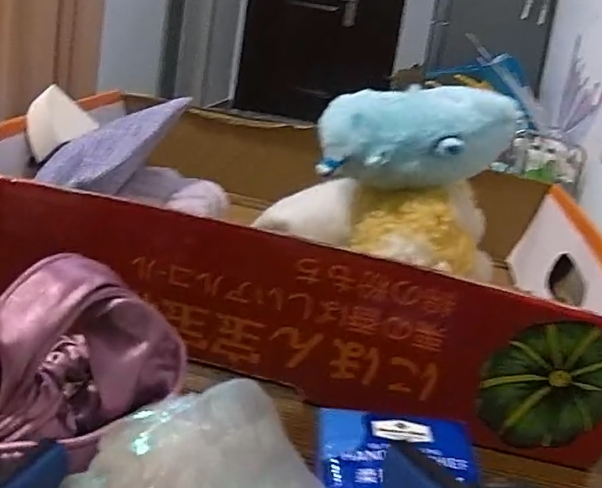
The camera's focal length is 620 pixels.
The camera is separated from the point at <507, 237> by 17.2in.
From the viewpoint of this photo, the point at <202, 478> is 4.4in away.
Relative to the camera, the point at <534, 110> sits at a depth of 87.4in.
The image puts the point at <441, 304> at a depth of 8.7in.
